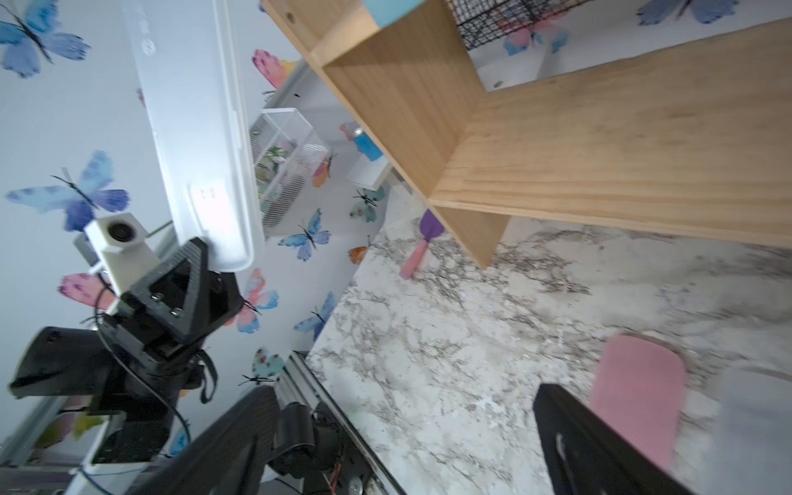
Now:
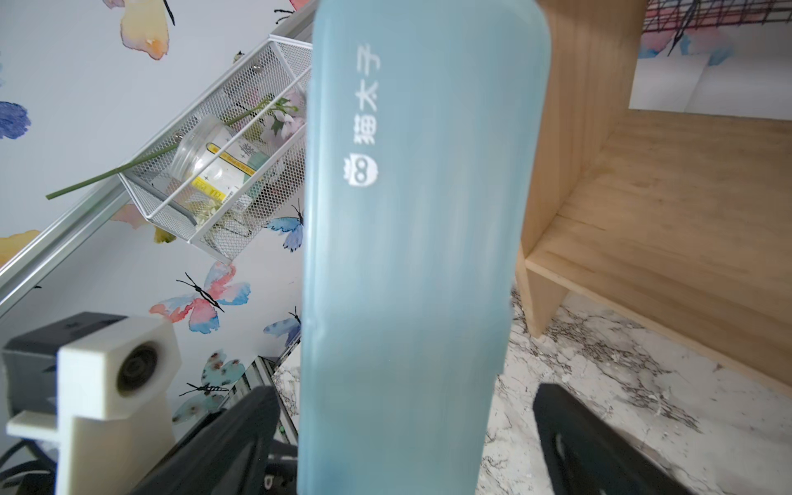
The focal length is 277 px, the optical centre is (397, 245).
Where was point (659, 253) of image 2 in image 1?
[491, 170]
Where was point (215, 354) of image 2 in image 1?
[260, 350]
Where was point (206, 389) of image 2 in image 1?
[256, 379]
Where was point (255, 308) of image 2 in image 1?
[284, 310]
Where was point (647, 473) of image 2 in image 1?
on the gripper
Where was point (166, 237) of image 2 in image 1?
hidden
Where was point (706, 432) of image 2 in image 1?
[594, 293]
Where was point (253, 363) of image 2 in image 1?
[289, 356]
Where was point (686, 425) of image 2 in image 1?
[582, 293]
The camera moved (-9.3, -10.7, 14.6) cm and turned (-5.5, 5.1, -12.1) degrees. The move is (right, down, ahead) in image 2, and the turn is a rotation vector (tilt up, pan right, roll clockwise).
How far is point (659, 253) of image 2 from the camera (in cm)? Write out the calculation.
Match in image 1: (491, 170)
Lens distortion: small
With the camera's turn undone = (491, 170) rotated by (5.5, -5.1, 12.1) degrees = (483, 162)
Disparity in x = 483 - 659 = -176 px
Pixels from centre = 483 - 397 = 86 px
Depth = (focal length × move right - pixels from centre × move ahead) / disparity = (277 × (-9.3) - 86 × 14.6) / (-176) = (-2576.1 - 1255.6) / (-176) = -3831.7 / (-176) = 21.8 cm
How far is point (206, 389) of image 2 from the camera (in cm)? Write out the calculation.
Match in image 1: (256, 379)
Lens distortion: small, but non-square pixels can throw off triangulation
Depth ≈ 56.6 cm
